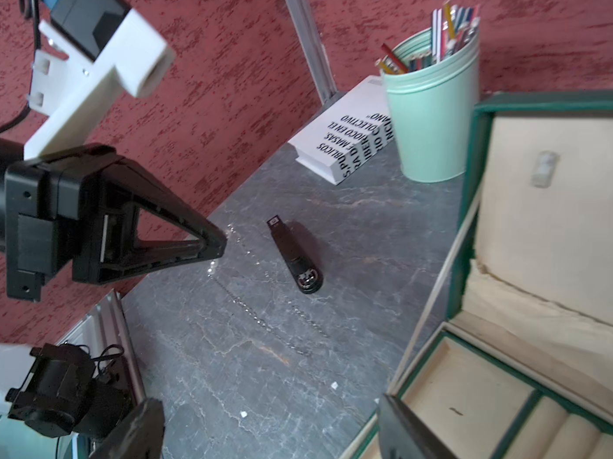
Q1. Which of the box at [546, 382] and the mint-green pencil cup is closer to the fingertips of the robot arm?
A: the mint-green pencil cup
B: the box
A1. B

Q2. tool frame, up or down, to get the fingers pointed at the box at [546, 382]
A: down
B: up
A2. A

